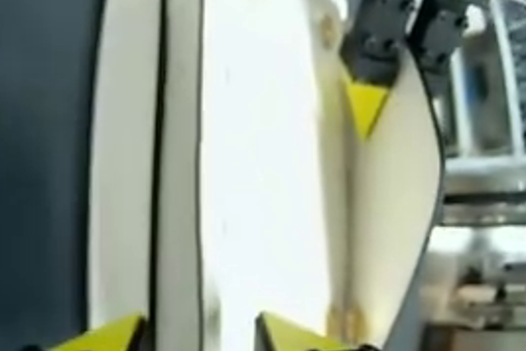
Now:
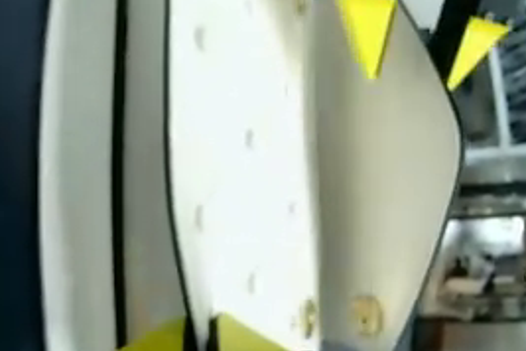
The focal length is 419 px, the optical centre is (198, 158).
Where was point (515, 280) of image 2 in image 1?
out of view
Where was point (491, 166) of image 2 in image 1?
[504, 174]
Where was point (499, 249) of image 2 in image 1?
[512, 257]
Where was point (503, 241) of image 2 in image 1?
[516, 250]
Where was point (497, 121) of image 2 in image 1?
[511, 129]
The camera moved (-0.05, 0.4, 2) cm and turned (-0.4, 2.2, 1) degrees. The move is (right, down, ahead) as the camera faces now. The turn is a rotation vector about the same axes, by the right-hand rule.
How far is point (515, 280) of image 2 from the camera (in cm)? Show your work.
Same point in image 1: out of view, so can't triangulate
Depth ≈ 286.2 cm
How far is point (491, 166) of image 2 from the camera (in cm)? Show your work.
Same point in image 1: (504, 174)
Lens distortion: too large to triangulate
Depth ≈ 201.6 cm
